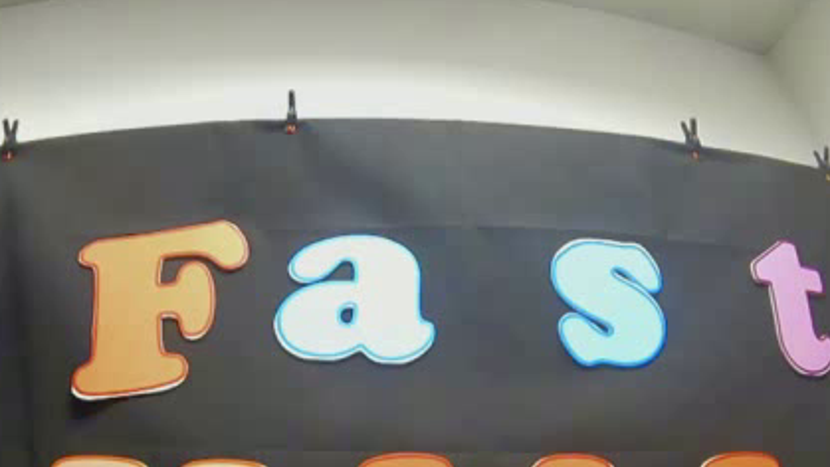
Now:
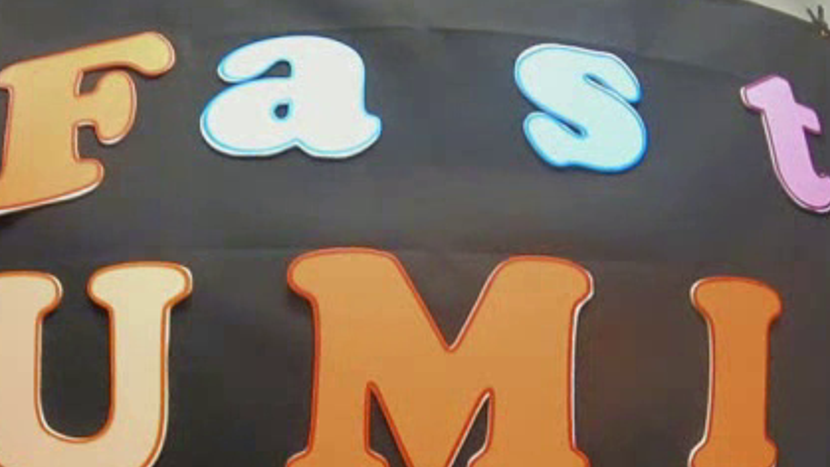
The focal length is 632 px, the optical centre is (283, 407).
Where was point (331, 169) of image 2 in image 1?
[392, 374]
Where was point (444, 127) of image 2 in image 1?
[489, 331]
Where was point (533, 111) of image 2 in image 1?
[567, 312]
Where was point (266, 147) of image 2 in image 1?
[334, 352]
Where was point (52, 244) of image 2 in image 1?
[141, 431]
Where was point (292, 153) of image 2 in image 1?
[357, 358]
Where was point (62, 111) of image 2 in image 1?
[146, 300]
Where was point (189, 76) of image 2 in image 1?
[262, 272]
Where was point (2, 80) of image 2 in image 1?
[87, 257]
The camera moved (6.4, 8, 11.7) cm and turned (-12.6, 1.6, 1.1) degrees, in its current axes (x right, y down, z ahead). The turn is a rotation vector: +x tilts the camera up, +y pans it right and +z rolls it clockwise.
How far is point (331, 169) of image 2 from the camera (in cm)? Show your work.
In image 1: (392, 374)
Lens distortion: too large to triangulate
Depth ~ 69.7 cm
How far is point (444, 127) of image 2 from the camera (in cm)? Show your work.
In image 1: (489, 331)
Lens distortion: too large to triangulate
Depth ~ 68.8 cm
